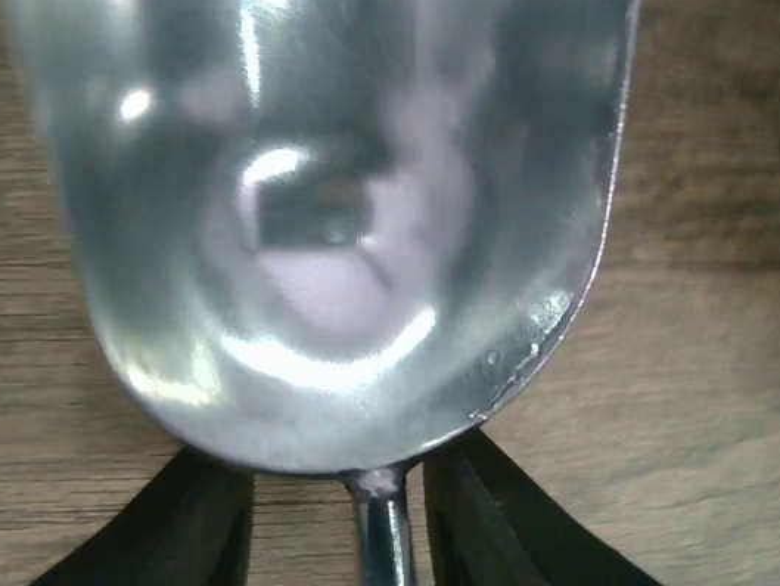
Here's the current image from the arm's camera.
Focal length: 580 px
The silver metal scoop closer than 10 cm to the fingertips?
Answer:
Yep.
